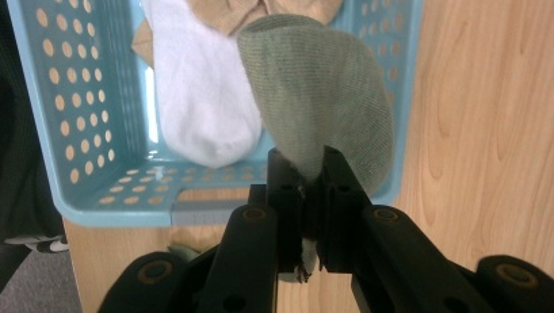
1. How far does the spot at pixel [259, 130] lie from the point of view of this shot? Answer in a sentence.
The depth is 23.5cm.
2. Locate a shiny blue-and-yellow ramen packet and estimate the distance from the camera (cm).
I can't spot any shiny blue-and-yellow ramen packet.
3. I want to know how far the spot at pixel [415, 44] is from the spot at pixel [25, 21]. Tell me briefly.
Roughly 20.6cm in a straight line.
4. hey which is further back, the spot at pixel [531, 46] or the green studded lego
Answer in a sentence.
I don't see the green studded lego anywhere in the frame.
